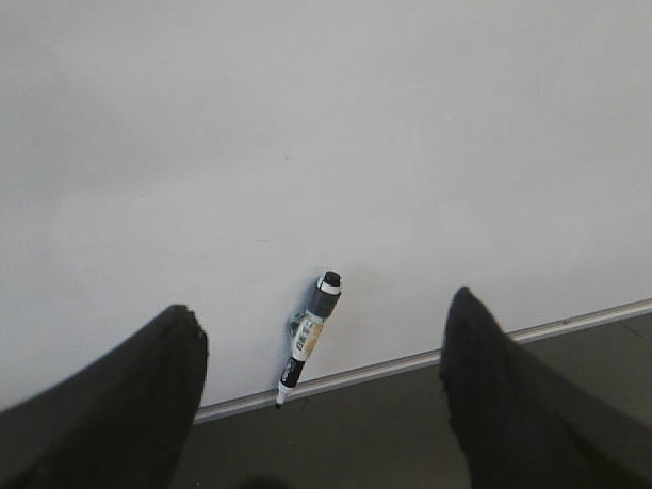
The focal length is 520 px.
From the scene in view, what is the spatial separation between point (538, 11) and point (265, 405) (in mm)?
389

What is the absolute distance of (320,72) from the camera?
13.59 inches

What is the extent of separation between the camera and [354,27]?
335mm

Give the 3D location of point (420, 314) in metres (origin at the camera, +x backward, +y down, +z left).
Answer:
(-0.471, 0.063, -0.084)

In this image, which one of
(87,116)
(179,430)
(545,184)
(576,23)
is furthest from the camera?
(545,184)

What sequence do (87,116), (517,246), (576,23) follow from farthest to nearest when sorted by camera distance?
(517,246), (576,23), (87,116)

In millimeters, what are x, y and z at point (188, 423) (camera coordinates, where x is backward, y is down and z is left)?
(-108, 36, 28)

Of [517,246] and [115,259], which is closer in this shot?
[115,259]

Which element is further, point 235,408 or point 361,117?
point 235,408

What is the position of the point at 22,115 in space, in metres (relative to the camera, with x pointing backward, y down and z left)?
(-0.324, -0.080, 0.188)

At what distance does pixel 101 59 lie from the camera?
316 mm

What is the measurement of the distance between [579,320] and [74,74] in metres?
0.48

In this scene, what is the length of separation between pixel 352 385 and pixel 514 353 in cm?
42.1

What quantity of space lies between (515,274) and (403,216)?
128mm

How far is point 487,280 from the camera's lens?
46.5 centimetres

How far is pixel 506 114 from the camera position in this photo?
386 mm

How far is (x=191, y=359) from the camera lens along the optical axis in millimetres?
110

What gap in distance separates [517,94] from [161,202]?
0.881 ft

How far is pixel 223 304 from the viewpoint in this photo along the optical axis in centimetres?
42.4

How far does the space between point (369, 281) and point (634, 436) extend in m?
0.37

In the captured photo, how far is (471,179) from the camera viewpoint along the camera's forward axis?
1.342ft

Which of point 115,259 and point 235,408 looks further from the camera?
point 235,408

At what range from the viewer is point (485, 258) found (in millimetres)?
451
